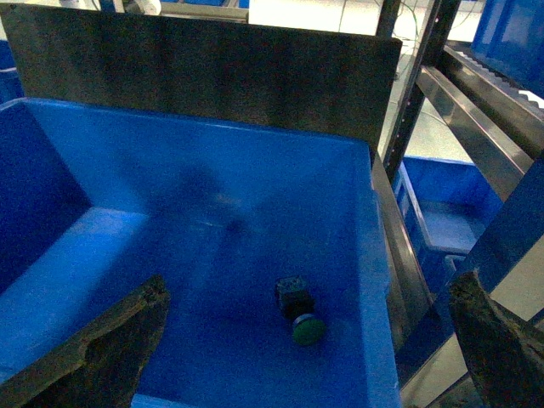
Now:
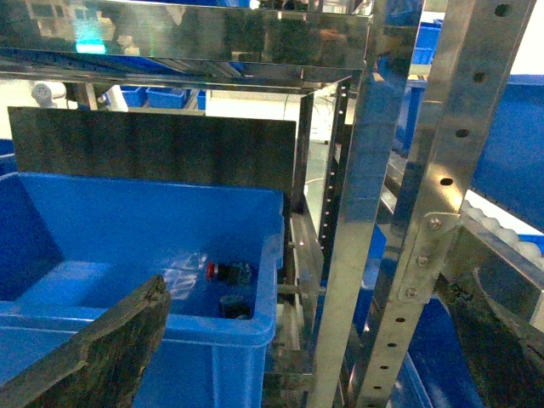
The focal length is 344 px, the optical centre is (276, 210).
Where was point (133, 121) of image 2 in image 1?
[166, 30]
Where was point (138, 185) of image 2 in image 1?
[174, 123]
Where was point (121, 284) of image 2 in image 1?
[156, 243]
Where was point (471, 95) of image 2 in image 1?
out of view
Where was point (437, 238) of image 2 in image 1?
out of view
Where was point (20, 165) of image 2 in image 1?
[26, 86]
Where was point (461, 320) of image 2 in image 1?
on the gripper
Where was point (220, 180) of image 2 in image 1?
[282, 121]
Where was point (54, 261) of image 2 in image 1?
[81, 206]
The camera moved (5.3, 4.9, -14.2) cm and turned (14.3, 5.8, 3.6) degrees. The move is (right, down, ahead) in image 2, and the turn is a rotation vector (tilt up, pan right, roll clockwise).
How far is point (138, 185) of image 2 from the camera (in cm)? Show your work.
Match in image 1: (174, 123)
Lens distortion: small
Without the rotation = (174, 123) rotated by (-14.3, -5.8, -3.6) degrees = (136, 217)
Disparity in y = 217 − 185 = 32 px
Pixels from centre = 217 − 210 = 7 px
Depth = (focal length × move down − pixels from centre × move ahead) / disparity = (344 × 4.9 − 7 × (-14.2)) / 32 = (1685.6 − (-99.4)) / 32 = 1785 / 32 = 55.8 cm
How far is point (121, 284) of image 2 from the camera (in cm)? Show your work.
Match in image 1: (156, 243)
Lens distortion: small
Without the rotation = (156, 243) rotated by (-14.3, -5.8, -3.6) degrees = (112, 347)
Disparity in y = 347 − 284 = 63 px
Pixels from centre = 347 − 210 = 137 px
Depth = (focal length × move down − pixels from centre × move ahead) / disparity = (344 × 4.9 − 137 × (-14.2)) / 63 = (1685.6 − (-1945.4)) / 63 = 3631 / 63 = 57.6 cm
